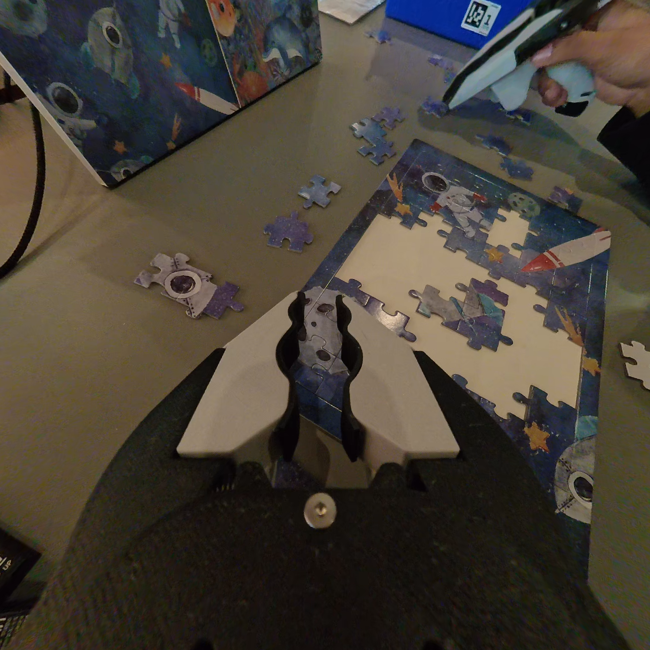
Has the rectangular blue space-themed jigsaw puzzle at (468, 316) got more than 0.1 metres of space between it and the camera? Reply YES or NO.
YES
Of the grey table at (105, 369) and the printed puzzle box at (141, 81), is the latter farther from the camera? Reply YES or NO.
YES
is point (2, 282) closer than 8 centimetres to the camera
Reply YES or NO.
NO
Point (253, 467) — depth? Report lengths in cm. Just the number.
6.0
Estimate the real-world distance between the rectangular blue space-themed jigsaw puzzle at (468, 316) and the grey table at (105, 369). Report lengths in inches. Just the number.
9.4
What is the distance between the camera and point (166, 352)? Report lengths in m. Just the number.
0.163
